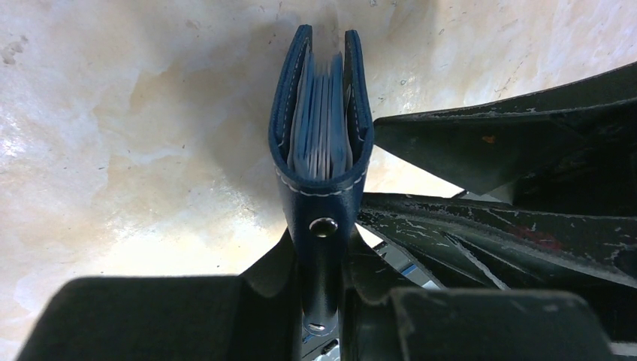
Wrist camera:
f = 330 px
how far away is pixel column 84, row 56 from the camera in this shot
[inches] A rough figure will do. 4
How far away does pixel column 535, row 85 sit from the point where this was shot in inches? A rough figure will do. 9
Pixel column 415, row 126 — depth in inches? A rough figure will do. 5
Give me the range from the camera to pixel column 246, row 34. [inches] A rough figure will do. 4
